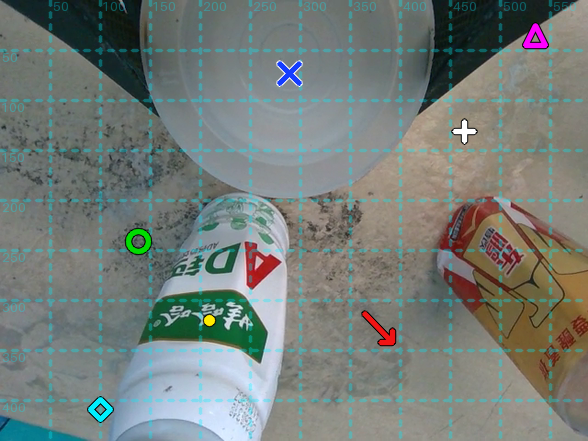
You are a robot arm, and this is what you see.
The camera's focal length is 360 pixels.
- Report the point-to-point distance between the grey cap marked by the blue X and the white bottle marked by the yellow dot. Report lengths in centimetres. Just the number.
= 8.9
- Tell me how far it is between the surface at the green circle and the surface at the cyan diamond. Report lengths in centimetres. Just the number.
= 18.8
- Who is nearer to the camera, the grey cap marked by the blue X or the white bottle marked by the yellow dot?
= grey cap
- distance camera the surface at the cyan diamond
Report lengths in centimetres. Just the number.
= 33.7
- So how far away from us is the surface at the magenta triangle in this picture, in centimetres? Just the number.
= 21.9
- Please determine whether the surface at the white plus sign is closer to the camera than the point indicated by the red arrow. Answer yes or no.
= yes
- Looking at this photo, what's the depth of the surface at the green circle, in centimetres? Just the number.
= 27.0
